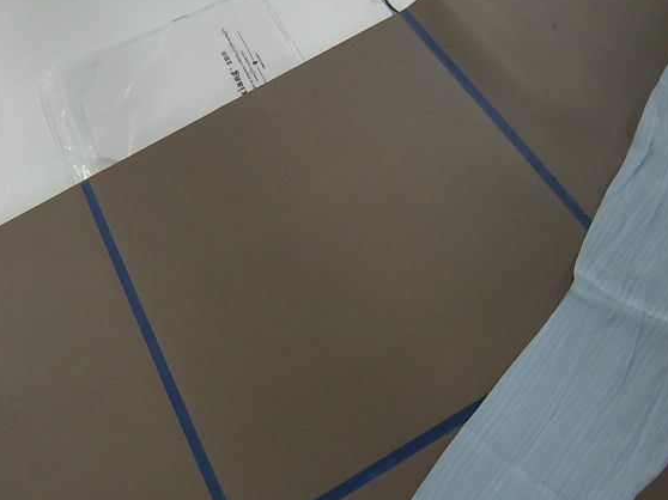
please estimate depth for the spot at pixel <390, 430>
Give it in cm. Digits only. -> 46.1
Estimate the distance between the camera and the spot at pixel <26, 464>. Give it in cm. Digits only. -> 47.9
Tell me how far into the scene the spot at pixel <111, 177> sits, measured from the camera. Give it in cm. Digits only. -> 59.1
